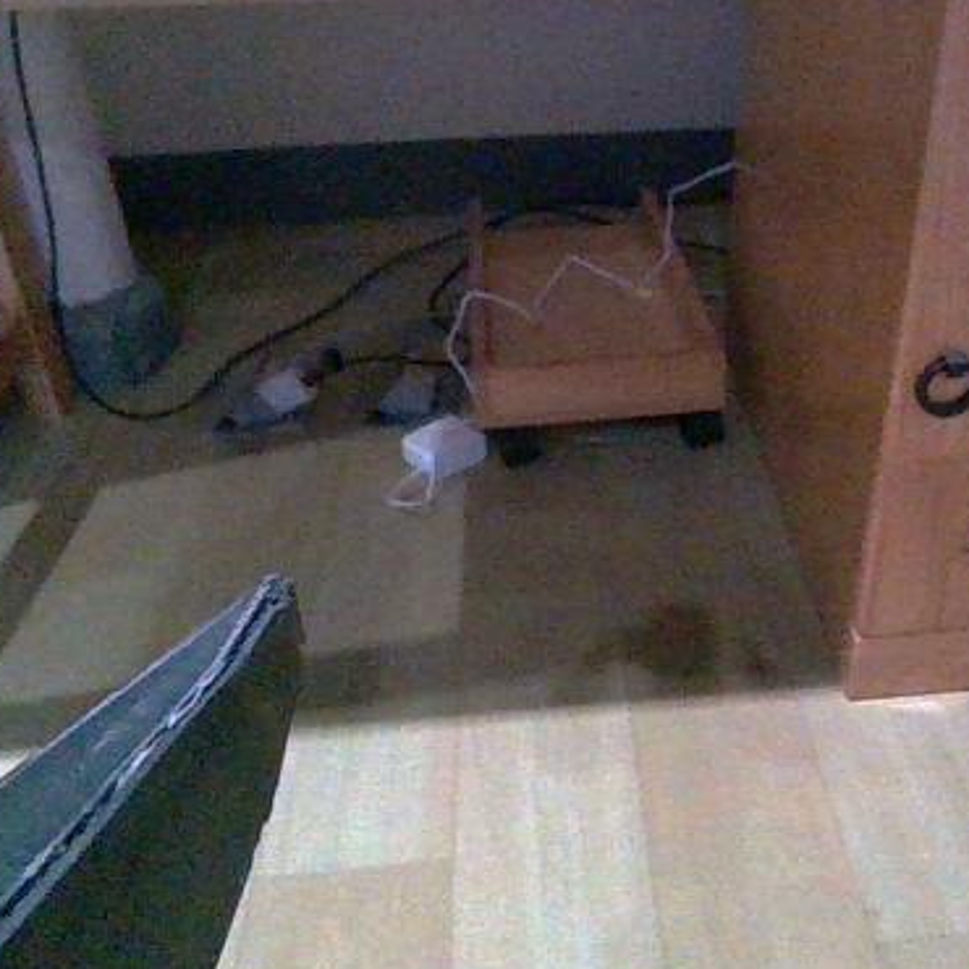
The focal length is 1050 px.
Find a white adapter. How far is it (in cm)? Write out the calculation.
Location: (441, 449)
Opposite edges: (411, 465), (478, 429)
Apparent span = √((478 - 411)² + (465 - 429)²) = 76 px
Real span ≈ 7.7 cm
Depth = focal length × real span / apparent span = 1050 × 7.7 / 76 = 106.4 cm
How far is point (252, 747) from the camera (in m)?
0.088
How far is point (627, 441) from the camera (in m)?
1.097
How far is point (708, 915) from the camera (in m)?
0.649
